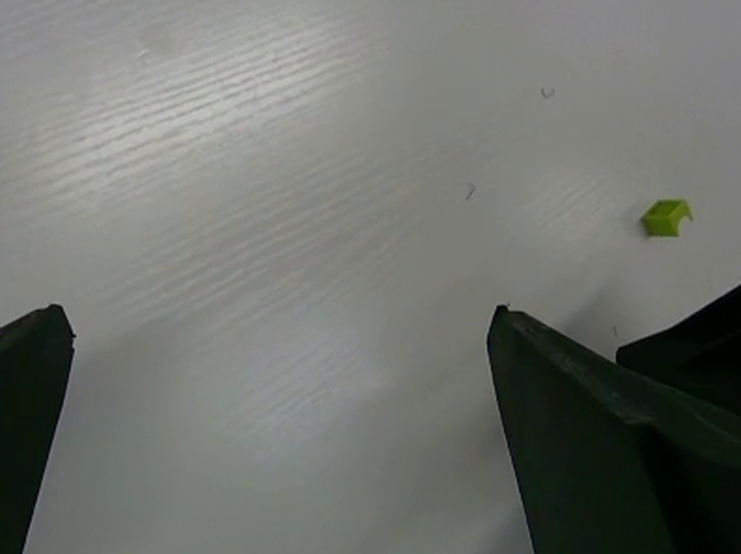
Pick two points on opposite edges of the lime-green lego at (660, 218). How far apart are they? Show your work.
True span ≈ 2.4 cm
Endpoints: (643, 218), (691, 218)
Apparent span = 691 − 643 = 48 px
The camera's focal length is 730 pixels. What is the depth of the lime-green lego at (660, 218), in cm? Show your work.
Depth = focal length × true span ÷ apparent span = 730 × 2.4 ÷ 48 = 36.5 cm
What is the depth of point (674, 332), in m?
0.329
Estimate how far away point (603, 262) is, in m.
0.360
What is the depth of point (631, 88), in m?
0.369
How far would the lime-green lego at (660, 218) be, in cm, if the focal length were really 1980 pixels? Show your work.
Depth = focal length × true span ÷ apparent span = 1980 × 2.4 ÷ 48 = 99.0 cm
